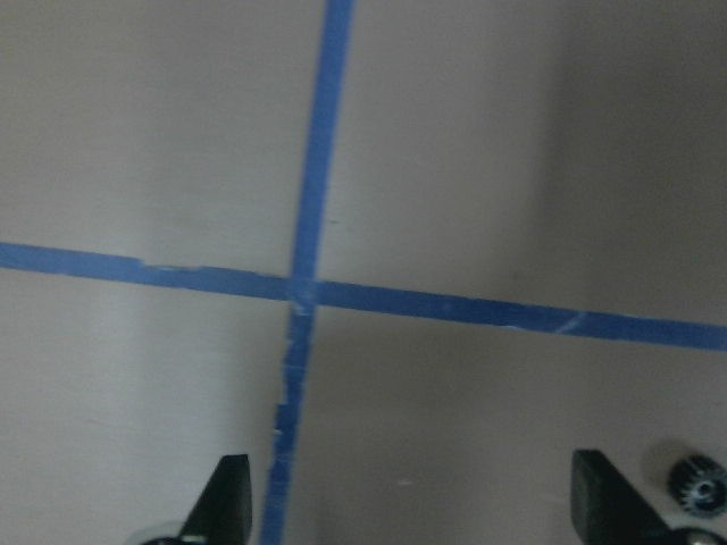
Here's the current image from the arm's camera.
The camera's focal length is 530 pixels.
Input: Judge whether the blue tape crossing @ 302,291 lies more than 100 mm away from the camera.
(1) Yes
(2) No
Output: 1
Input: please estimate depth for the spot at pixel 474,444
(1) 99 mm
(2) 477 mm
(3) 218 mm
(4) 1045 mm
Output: 3
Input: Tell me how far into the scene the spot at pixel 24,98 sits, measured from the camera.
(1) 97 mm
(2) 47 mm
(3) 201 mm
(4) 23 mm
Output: 3
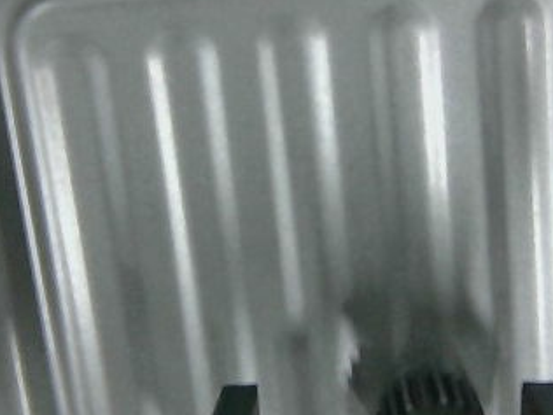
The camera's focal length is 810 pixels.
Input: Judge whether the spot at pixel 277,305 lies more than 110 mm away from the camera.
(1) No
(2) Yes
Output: 2
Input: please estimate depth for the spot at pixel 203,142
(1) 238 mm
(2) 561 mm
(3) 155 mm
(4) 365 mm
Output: 3
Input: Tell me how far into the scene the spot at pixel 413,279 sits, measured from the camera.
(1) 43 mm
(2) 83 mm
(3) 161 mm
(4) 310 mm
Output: 3
